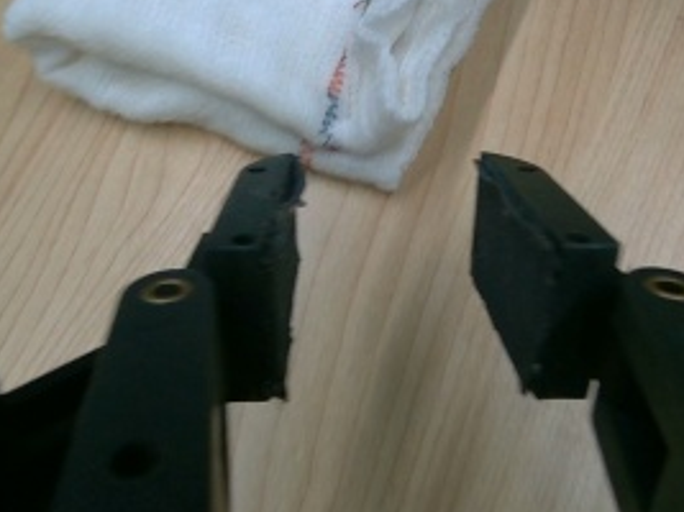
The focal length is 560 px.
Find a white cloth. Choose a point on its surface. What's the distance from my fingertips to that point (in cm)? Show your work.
Where the fingertips would meet: pixel (375, 191), depth ≈ 10.8 cm
White cloth: pixel (265, 24), depth ≈ 15.6 cm
Ahead = object depth - fingertip depth = 15.6 - 10.8 = 4.8 cm
Right of the fingertips ≈ -2.9 cm
Down from the fingertips ≈ -4.9 cm
Total distance = sqrt(ahead^2 + right^2 + down^2) = sqrt(4.8^2 + (-2.9)^2 + (-4.9)^2) = 7.4 cm
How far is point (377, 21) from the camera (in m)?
0.14
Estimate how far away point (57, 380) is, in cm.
7.0
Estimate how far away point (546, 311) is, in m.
0.08
